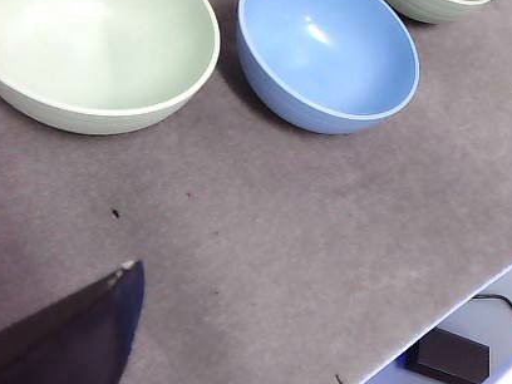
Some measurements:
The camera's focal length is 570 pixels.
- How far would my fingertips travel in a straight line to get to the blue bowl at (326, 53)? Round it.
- Around 34 centimeters to the blue bowl at (326, 53).
